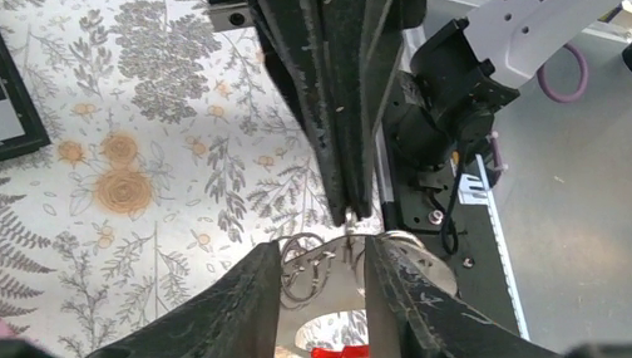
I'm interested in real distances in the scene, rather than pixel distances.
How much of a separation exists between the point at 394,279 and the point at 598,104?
0.725 metres

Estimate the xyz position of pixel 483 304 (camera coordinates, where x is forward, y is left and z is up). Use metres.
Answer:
(0.499, -0.157, -0.117)

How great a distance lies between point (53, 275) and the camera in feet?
1.312

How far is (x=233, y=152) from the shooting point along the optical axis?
1.649ft

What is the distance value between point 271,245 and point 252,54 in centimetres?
46.5

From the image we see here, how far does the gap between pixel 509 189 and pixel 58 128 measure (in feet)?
1.486

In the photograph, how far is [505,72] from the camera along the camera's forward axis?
0.428 meters

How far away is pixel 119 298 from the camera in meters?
0.407

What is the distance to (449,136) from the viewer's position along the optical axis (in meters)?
0.492

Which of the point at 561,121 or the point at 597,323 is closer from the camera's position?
the point at 597,323

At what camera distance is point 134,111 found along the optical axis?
49.3 cm

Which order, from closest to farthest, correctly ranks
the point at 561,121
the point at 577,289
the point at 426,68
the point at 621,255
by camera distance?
the point at 426,68 → the point at 577,289 → the point at 621,255 → the point at 561,121

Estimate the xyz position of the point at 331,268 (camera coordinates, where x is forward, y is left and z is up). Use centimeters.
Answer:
(21.1, -0.6, -3.5)

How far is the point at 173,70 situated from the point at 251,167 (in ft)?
0.415

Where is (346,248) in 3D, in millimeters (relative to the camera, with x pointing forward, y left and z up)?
(206, -12, -26)

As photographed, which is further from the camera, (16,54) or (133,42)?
(133,42)

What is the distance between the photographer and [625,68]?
786 mm

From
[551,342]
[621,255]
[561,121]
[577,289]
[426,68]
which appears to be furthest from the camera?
[561,121]

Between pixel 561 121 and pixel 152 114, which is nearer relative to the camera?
pixel 152 114

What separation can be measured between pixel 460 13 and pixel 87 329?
0.600 meters

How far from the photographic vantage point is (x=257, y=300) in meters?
0.103

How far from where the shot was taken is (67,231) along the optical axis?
0.419 metres

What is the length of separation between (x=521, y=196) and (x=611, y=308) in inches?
5.73
